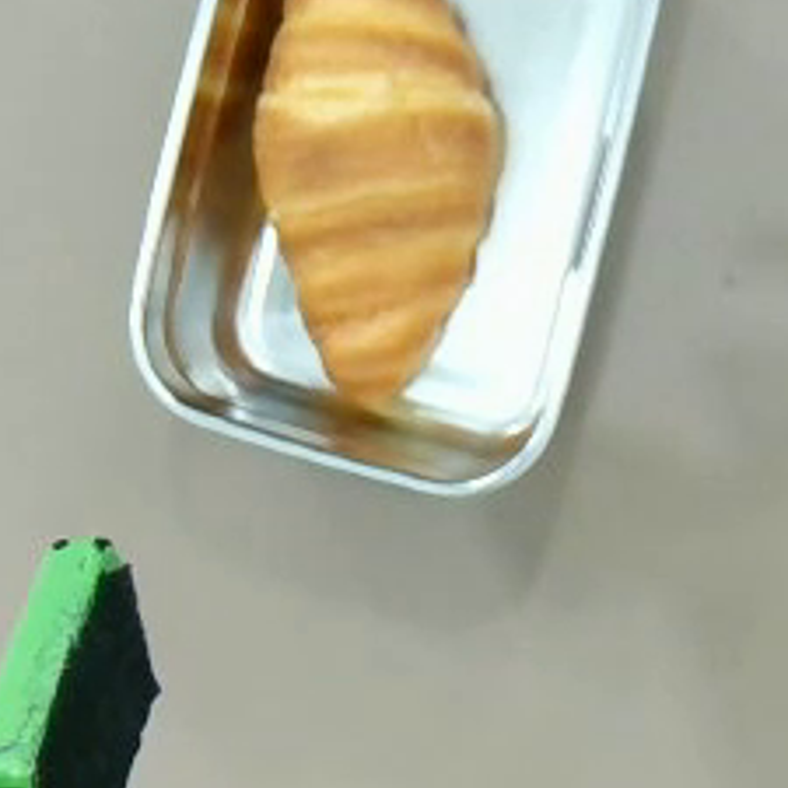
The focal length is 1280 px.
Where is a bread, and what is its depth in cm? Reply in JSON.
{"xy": [379, 124], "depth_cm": 35.0}
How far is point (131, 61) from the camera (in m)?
0.421
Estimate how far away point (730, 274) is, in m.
0.374
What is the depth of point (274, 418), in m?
0.384
